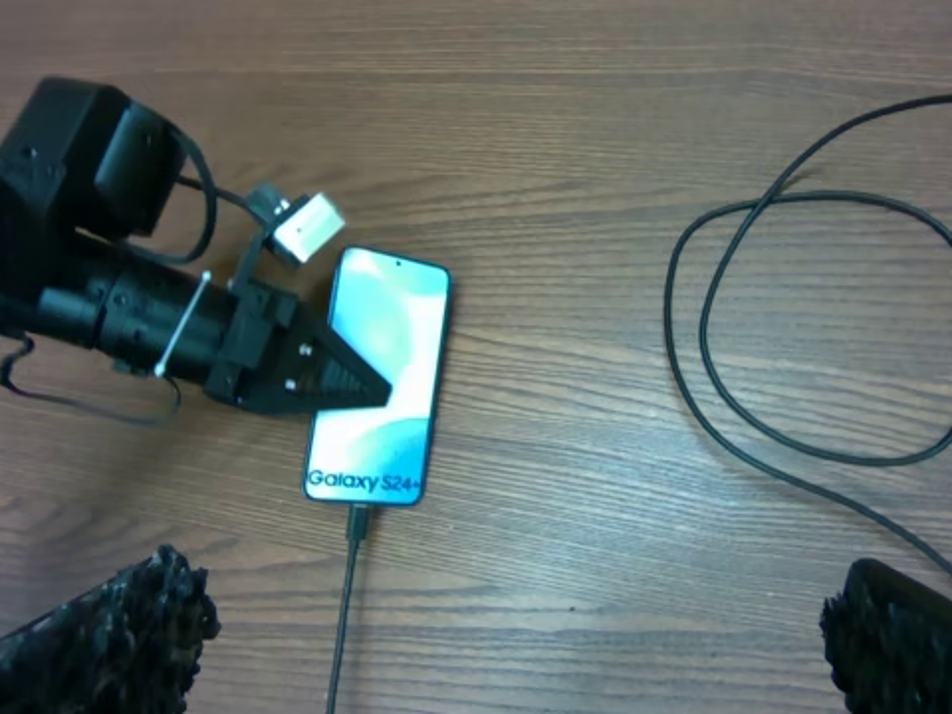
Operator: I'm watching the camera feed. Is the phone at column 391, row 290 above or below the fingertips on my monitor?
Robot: Above.
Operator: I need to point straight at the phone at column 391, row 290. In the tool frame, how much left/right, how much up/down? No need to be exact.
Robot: 10 cm to the left, 7 cm down.
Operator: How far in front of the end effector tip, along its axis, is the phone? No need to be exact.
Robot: 35 cm.
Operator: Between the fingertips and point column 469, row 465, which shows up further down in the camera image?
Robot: The fingertips.
